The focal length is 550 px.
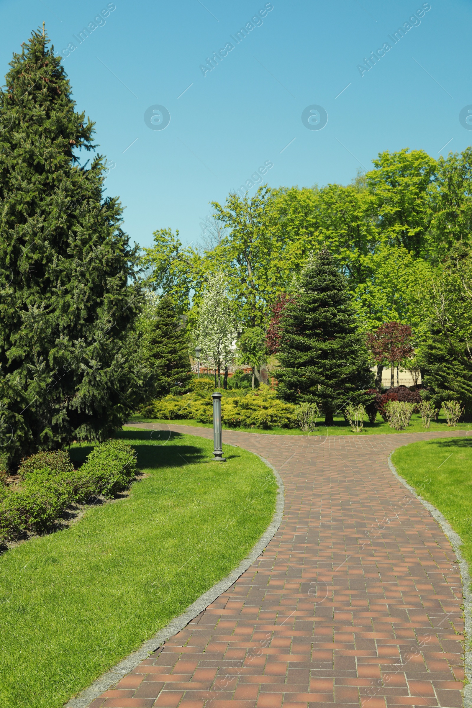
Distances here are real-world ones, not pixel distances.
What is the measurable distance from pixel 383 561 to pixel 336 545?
0.81m

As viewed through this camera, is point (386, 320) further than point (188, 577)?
Yes

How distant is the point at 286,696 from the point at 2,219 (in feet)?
31.9

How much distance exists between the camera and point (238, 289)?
3703cm

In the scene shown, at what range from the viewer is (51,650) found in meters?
4.45

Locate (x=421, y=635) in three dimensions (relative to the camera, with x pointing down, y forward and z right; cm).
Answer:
(239, 465, 158)

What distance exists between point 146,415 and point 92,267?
55.7ft

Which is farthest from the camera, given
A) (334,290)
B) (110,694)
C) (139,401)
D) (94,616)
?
(334,290)

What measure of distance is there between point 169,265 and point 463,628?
38.2m

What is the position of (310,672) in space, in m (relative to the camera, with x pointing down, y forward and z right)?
(2.38, 4.09, 0.56)

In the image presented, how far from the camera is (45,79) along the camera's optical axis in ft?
37.8

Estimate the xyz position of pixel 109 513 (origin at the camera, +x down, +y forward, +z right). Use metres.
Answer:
(2.59, 8.88, -2.06)

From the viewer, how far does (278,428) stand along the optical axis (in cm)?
2255

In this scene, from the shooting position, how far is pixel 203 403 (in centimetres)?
2606

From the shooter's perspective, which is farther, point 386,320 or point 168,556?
point 386,320

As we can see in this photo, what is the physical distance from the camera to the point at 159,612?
5.09 meters

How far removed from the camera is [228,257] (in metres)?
37.2

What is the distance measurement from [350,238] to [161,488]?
117 ft

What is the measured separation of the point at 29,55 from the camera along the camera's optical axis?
11586mm

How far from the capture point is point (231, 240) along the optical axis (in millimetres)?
37938

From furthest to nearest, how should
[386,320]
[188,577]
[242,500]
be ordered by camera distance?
[386,320]
[242,500]
[188,577]

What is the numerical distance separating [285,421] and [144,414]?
27.9 feet
